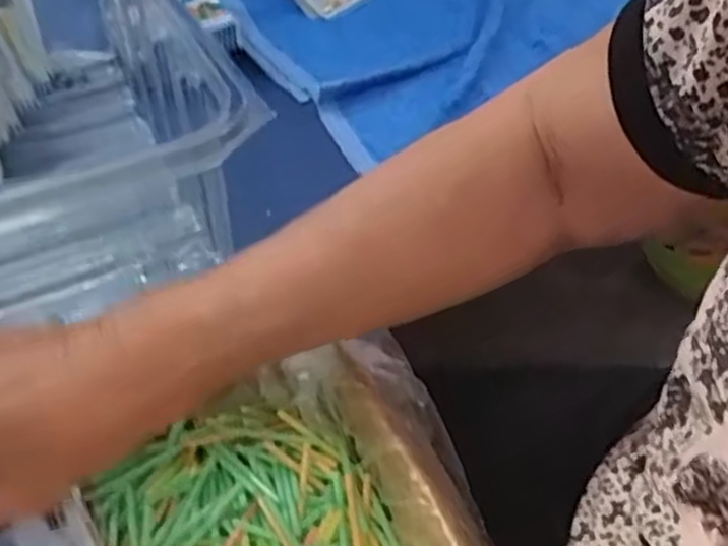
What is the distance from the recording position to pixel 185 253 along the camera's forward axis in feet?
1.726

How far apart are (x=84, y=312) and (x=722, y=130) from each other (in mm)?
388

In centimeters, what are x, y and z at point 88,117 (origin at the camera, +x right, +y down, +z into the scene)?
(-20.6, -11.6, 66.1)

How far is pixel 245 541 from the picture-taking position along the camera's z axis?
39.6 cm

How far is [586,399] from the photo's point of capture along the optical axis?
1.490 ft

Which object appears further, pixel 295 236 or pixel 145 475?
pixel 145 475

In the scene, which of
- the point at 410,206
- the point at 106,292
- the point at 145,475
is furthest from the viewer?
the point at 106,292

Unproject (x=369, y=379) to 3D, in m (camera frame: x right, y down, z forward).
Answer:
(0.004, 0.052, 0.387)

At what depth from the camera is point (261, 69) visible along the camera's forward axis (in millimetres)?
693

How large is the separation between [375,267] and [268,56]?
0.401 m

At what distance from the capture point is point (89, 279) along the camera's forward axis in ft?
1.685

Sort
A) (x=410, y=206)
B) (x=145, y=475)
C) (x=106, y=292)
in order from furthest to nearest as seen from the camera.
(x=106, y=292) → (x=145, y=475) → (x=410, y=206)

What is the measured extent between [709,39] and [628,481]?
17.7 centimetres

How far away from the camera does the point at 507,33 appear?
669mm

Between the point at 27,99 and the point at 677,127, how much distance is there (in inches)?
21.84

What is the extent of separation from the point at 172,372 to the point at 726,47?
9.29 inches

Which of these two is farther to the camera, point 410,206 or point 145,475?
point 145,475

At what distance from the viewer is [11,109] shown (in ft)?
2.146

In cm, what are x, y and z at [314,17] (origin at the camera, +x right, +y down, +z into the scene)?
(-4.0, -22.4, 75.4)

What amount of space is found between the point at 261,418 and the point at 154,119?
0.949 feet

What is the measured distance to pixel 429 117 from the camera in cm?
60.9

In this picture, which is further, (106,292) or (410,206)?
(106,292)

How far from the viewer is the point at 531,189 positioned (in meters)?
0.350
